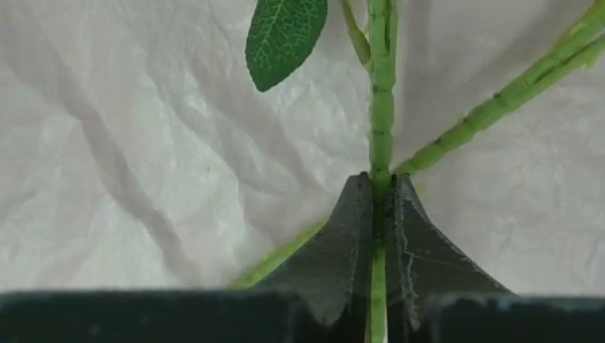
How far away from the viewer does the leafy green stem located at (380,66) sit?
(1) 13.2 cm
(2) 28.8 cm
1
Find the distance between the spot at pixel (61,71) and the camera.
(1) 16.3 cm
(2) 34.4 cm
(3) 72.6 cm
(4) 153.0 cm
1
Where along the depth axis is the spot at pixel (16,67), counting from the camera?
(1) 2.3 cm
(2) 16.4 cm
(3) 8.5 cm
(4) 4.5 cm
2
